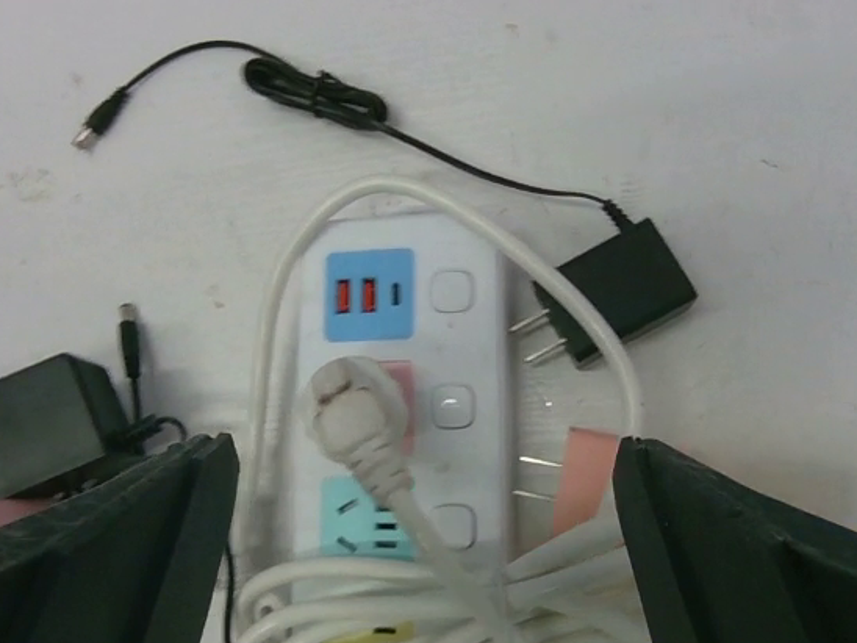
To list the black plug near (627, 276) after the white power strip near (401, 291) when naming things across the image from one edge to the other, which edge, left or right, do you begin at?
Answer: Left
If this photo were printed on thin paper and held up to a light, would the white power strip near (401, 291) look to the left or right of the black plug near (627, 276) when seen from the back?
Answer: Right
